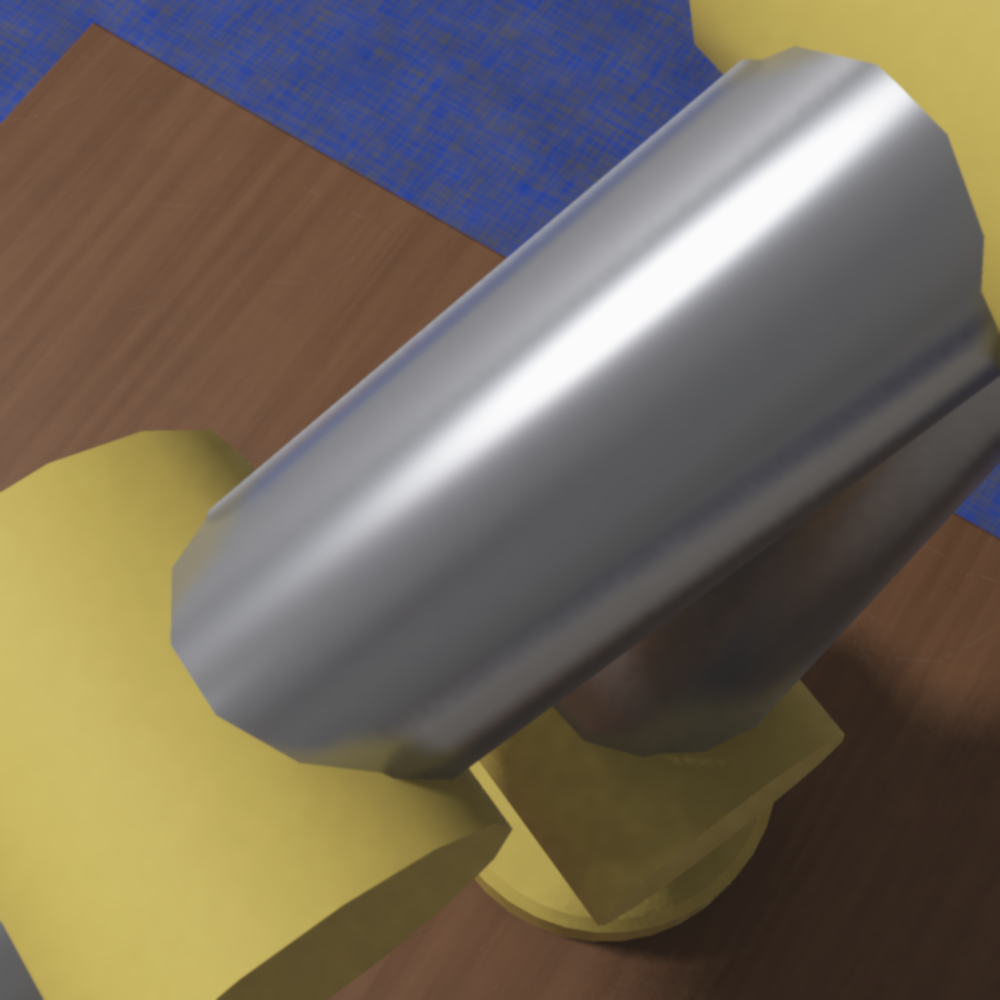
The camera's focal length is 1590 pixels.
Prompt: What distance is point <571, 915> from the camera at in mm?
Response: Roughly 546mm

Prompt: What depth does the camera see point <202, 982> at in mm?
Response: Roughly 271mm

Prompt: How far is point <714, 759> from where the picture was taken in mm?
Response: Roughly 440mm

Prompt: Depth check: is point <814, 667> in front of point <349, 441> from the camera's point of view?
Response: No

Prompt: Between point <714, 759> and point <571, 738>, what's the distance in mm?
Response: Roughly 41mm

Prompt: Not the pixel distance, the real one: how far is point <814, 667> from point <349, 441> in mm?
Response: Roughly 368mm

